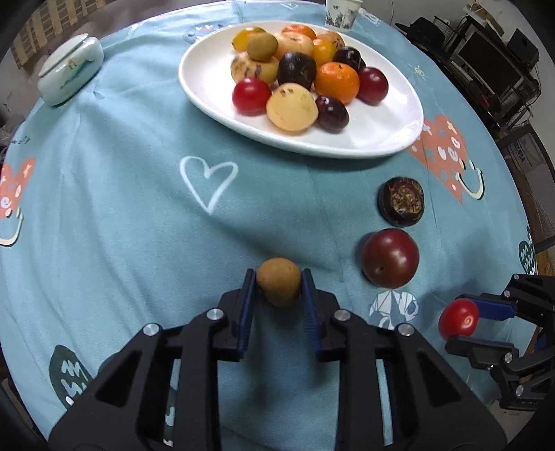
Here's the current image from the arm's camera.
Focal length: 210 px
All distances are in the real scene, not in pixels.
How far apart, point to point, are point (293, 167) and point (363, 238)?
Answer:
around 73 millimeters
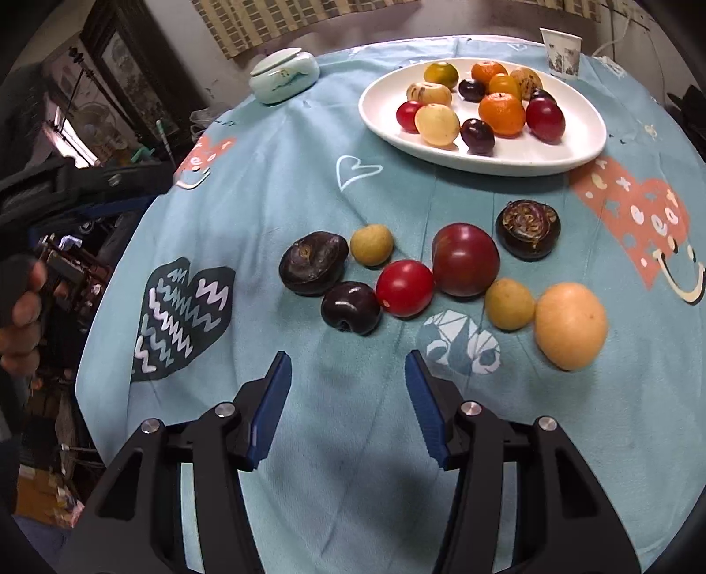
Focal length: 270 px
How far apart, point to point, are point (529, 90) and point (337, 149)?
Answer:
around 231 millimeters
